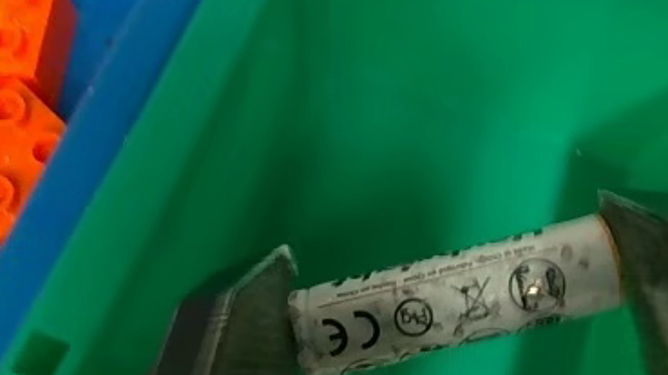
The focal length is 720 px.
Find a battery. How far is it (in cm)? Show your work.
Location: (448, 285)
Opposite edges: (445, 257), (466, 341)
Size in the image = sqrt((466 - 445)^2 + (341 - 257)^2) = 87 px
Actual size: about 1.2 cm
Distance from the camera = focal length * actual size / size in the image = 720 * 1.2 / 87 = 9.9 cm
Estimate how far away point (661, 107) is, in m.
0.170
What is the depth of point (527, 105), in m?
0.195
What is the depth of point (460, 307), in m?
0.101
